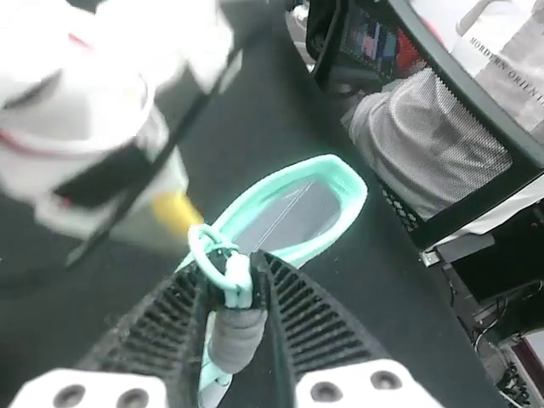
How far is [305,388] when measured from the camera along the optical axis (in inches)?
2.97

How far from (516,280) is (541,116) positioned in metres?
0.668

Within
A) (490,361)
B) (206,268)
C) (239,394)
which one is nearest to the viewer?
(206,268)

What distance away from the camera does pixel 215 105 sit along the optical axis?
504mm

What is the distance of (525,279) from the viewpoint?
1.024 meters

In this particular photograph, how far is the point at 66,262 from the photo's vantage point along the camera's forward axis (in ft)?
1.057

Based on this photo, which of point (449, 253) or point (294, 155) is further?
point (449, 253)

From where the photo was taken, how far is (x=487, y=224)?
65.8 cm

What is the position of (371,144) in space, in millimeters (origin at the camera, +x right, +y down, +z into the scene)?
(204, -105, 750)

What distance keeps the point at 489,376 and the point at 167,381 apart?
54.0 cm

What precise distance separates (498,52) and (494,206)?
0.246m

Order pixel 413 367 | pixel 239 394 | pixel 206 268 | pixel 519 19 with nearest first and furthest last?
pixel 206 268, pixel 239 394, pixel 413 367, pixel 519 19

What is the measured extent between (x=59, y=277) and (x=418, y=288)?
0.419 metres

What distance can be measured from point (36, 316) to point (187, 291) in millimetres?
247

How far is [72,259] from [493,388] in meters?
0.506

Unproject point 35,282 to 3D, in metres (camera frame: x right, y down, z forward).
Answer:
(-0.182, 0.066, 0.304)

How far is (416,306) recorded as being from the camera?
489 mm

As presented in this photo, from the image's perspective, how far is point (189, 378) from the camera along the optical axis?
3.37 inches

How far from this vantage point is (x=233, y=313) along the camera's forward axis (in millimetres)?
125

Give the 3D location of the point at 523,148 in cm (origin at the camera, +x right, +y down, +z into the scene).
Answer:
(30.0, -5.9, 45.3)

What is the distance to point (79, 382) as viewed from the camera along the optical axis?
72mm

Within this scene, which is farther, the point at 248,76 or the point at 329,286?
the point at 248,76

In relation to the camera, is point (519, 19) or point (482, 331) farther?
point (482, 331)
